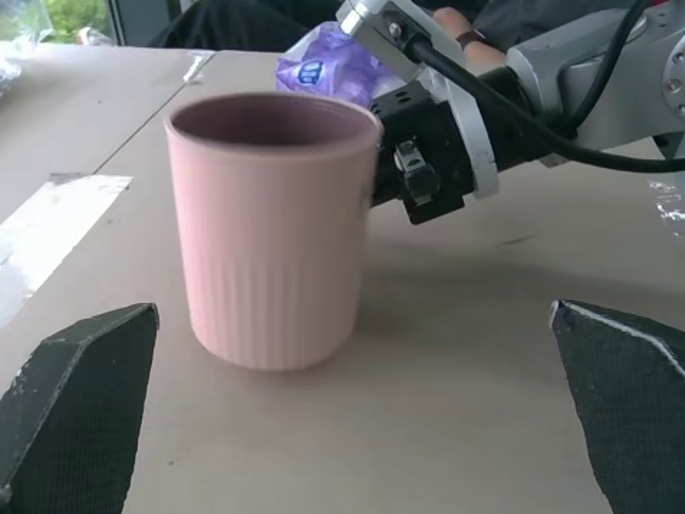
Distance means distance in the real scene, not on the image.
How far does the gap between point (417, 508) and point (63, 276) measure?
0.744 feet

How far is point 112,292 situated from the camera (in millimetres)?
294

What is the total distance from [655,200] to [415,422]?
0.251 metres

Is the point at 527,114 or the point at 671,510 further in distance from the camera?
the point at 527,114

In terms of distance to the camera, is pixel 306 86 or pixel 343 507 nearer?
pixel 343 507

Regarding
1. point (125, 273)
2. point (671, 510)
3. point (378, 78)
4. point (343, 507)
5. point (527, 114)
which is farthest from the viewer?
point (378, 78)

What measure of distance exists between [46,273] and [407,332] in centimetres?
20.3

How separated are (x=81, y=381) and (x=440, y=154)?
223mm

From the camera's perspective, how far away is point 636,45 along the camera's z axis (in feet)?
0.863

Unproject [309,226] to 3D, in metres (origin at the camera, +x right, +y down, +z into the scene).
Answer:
(-0.013, -0.011, 0.213)

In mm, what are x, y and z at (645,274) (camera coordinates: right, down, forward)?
(164, 10, 315)

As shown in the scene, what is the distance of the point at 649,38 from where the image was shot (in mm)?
262

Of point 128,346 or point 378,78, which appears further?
point 378,78

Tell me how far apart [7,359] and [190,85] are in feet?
1.202

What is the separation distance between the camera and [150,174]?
1.320ft

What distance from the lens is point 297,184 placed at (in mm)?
202

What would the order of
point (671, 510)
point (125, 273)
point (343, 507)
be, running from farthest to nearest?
point (125, 273) > point (343, 507) > point (671, 510)

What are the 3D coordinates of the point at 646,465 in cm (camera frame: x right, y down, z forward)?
(4.1, 2.8, 7.7)

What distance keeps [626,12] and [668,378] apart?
0.838 ft

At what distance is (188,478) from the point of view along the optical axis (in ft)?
0.671

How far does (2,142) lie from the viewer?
1.465 ft

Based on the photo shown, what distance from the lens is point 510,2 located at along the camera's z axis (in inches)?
37.64

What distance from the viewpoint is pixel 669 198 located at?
1.244 feet
